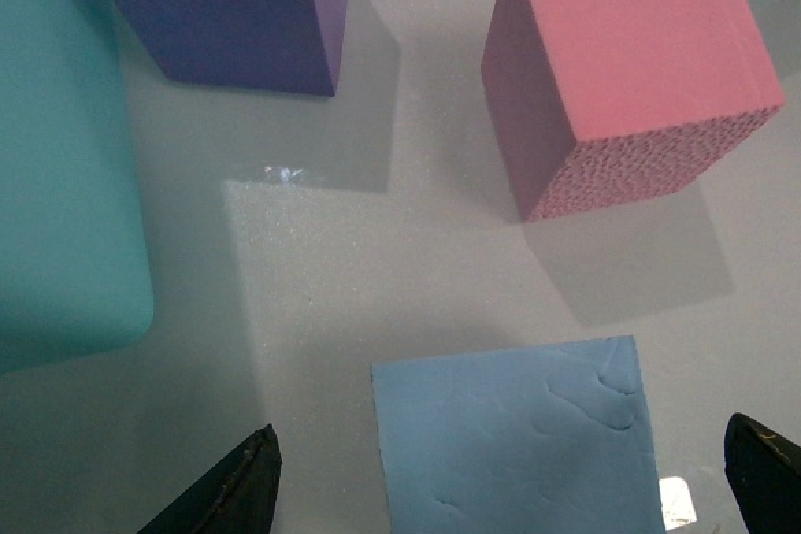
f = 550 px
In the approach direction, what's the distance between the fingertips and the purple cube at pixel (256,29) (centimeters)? 10.1 centimetres
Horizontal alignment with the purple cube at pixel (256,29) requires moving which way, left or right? Left
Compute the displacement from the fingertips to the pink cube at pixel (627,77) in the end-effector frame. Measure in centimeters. 3.9 centimetres to the right / 5.0 centimetres up / 7.0 centimetres forward
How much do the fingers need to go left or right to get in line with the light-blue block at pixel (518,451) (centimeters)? 0.8 centimetres to the right
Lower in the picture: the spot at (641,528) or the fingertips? The spot at (641,528)
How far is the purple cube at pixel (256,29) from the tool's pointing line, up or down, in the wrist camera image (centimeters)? 6.0 centimetres up
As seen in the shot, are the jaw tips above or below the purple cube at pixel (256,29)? Below
